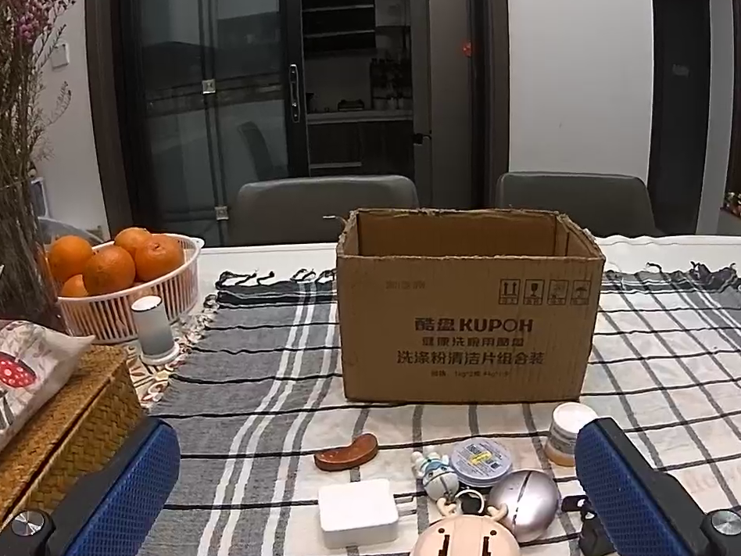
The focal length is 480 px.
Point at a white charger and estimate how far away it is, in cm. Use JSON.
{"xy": [358, 514], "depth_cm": 30.5}
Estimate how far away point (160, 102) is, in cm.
165.2
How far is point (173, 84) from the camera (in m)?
1.621
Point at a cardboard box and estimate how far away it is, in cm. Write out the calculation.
Position in the image: (480, 306)
Edge pixels: (338, 306), (597, 306)
Apparent span = 597 - 338 = 259 px
True span ≈ 22.3 cm
Distance = focal length · true span / apparent span = 480 · 22.3 / 259 = 41.3 cm
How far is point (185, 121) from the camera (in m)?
1.685
